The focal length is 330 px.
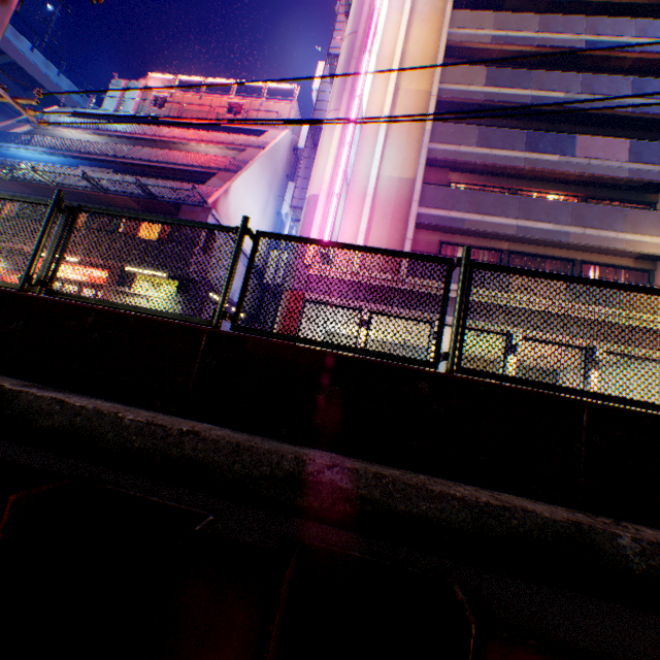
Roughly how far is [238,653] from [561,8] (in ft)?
84.9

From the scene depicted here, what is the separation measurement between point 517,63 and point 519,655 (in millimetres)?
22569

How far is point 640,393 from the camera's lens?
1320 cm

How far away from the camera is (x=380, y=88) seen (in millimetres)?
15578

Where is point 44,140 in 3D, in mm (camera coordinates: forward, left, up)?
(19391, 16755, 11119)

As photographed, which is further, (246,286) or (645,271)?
(645,271)

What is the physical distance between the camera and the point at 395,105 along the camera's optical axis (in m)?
15.3

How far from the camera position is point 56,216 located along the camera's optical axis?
12.5 ft

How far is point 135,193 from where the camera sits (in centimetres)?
1491

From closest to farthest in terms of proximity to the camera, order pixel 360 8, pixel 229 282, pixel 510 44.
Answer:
pixel 229 282, pixel 510 44, pixel 360 8

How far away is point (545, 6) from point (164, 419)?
24930 millimetres

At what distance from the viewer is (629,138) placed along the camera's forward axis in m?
15.1

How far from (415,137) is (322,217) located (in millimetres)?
5595

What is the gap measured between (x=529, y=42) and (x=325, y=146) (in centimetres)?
1041

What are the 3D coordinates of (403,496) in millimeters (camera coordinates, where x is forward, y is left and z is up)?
(2080, -465, -1050)

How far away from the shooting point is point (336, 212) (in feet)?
41.4

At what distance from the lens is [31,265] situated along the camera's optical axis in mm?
3668

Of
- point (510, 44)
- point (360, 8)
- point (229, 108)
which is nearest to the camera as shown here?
point (510, 44)

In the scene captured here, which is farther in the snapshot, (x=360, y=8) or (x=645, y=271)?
(x=360, y=8)

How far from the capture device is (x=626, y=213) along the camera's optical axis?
42.8ft

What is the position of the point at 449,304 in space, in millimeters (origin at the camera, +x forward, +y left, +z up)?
(13242, -4780, 1014)

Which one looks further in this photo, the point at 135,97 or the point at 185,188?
the point at 135,97

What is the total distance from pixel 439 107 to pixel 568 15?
6.78m
